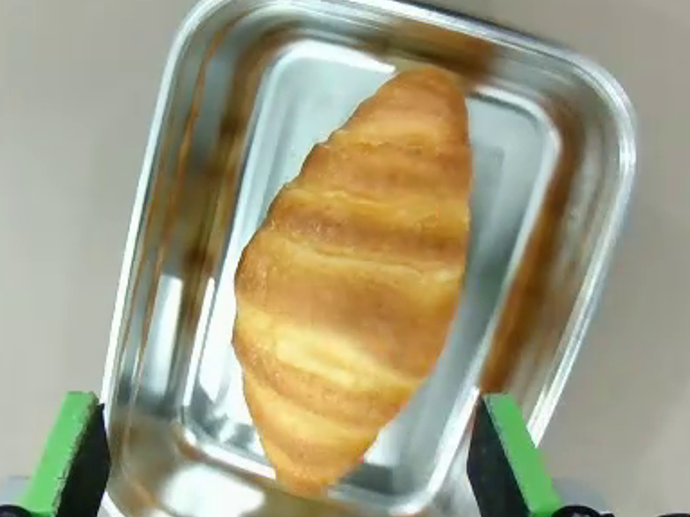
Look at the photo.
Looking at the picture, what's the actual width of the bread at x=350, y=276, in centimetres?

5.6 cm

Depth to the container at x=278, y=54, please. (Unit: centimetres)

20.1 cm

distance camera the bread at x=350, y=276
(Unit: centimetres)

16.4 cm

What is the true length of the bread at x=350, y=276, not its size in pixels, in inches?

4.5 in

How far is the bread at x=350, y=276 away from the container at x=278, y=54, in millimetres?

78 mm

